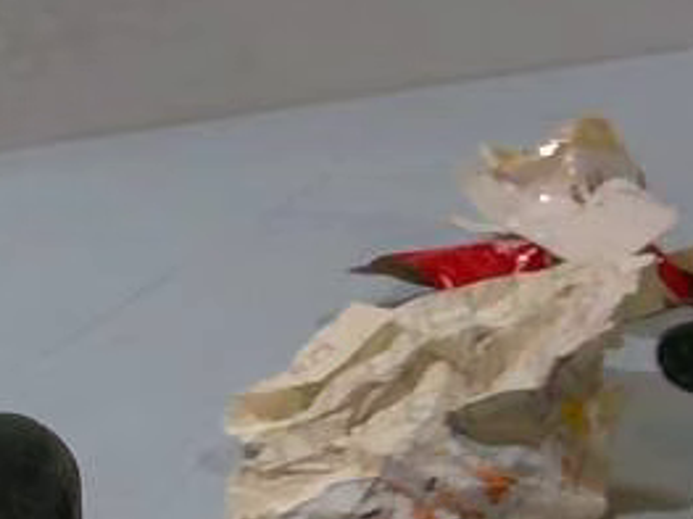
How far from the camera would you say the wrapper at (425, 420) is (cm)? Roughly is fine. It's roughly 29 centimeters from the lens.
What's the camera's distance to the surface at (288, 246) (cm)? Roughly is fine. It's roughly 56 centimeters from the lens.
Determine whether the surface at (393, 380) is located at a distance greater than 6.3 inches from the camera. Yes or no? Yes.
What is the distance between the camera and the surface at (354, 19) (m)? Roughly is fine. Its depth is about 0.94 meters.
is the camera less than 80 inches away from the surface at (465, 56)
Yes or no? Yes.
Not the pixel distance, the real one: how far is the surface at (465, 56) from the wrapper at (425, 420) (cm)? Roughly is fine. Best guess: 72 centimeters.
